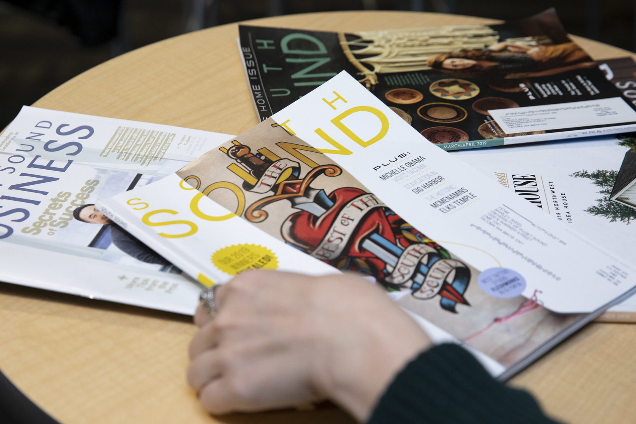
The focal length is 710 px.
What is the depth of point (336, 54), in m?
0.65
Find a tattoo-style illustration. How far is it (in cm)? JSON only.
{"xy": [344, 223], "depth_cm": 46.2}
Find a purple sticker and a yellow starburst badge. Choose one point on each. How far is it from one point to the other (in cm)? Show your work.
Purple sticker: pixel (501, 282), depth: about 43.0 cm
Yellow starburst badge: pixel (244, 258), depth: about 43.8 cm
Difference in the image plane: about 15.6 cm
Depth difference = 43.8 - 43.0 = 0.8 cm
Total distance = sqrt(difference in the image plane^2 + depth difference^2) = sqrt(15.6^2 + 0.8^2) = 15.6 cm
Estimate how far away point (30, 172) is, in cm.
50.9
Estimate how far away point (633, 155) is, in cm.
54.0
